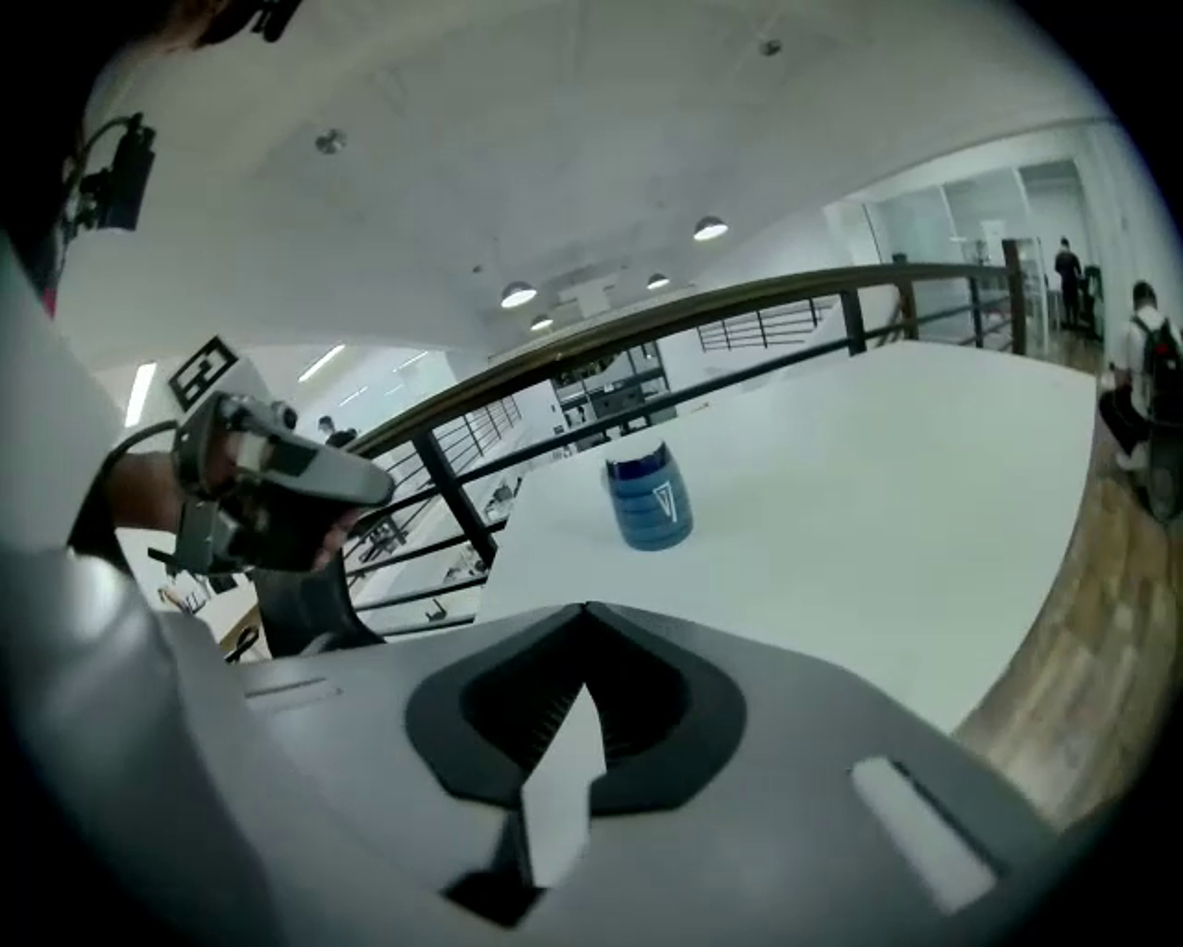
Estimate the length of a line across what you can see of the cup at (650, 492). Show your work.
True size ~ 6.6 cm
Endpoints: (613, 503), (684, 482)
Size in pixels = sqrt((684 - 613)**2 + (503 - 482)**2) = 74 px
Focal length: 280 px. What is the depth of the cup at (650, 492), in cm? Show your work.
Depth = focal length * true size / size in pixels = 280 * 6.6 / 74 = 25.0 cm
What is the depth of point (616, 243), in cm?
419.9
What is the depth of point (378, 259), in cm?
220.8
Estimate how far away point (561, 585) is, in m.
0.263
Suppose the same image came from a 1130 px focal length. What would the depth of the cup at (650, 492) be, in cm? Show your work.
Depth = focal length * true size / size in pixels = 1130 * 6.6 / 74 = 100.8 cm
